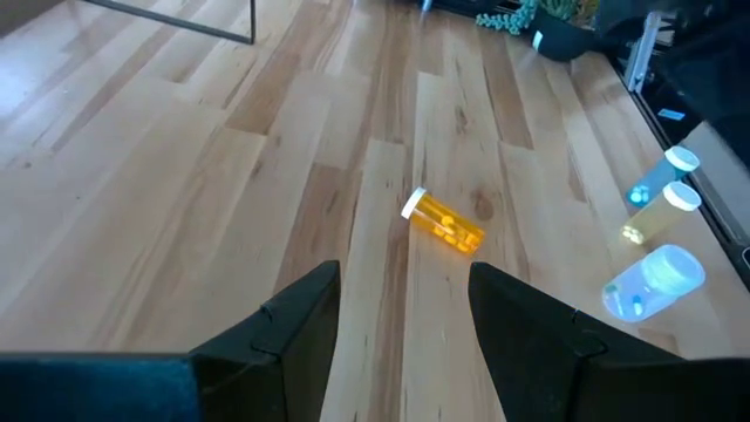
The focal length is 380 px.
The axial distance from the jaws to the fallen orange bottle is 7.1 inches.
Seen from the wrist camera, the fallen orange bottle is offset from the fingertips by 1.7 inches to the right.
